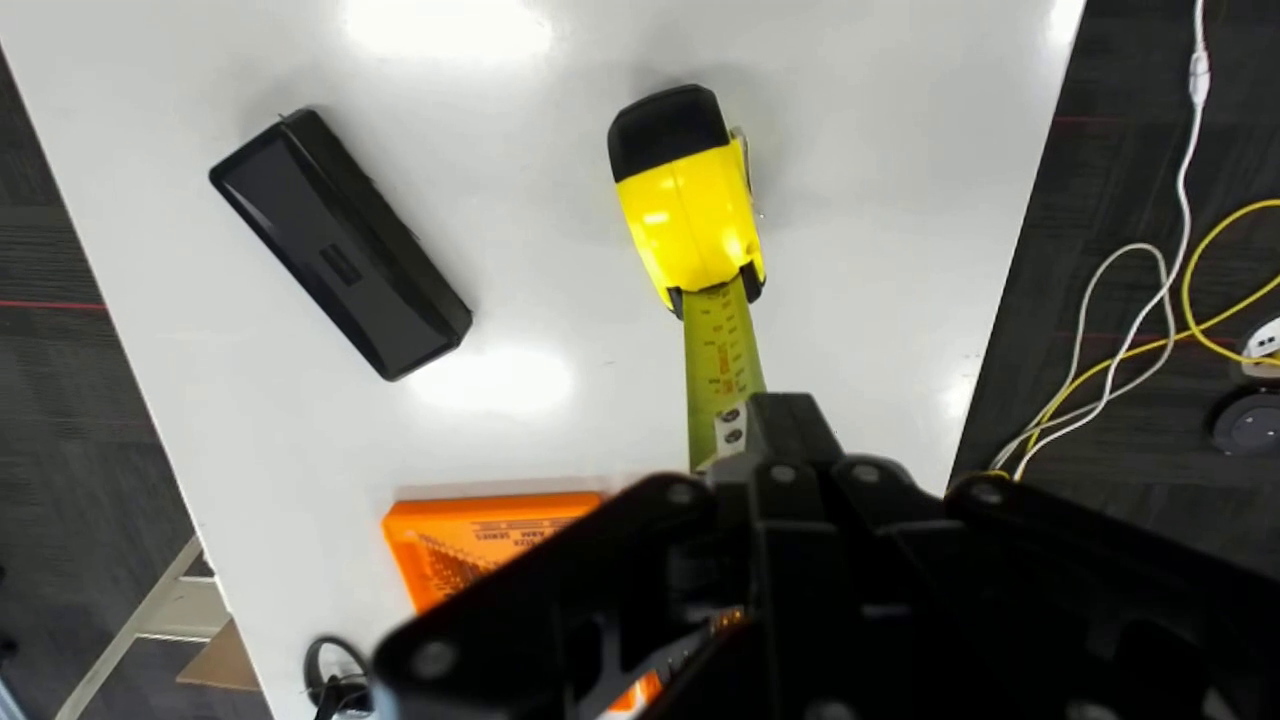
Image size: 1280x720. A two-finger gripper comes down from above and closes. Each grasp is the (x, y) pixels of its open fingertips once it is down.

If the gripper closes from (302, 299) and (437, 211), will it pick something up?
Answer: Yes

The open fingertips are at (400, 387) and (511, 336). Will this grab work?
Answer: No

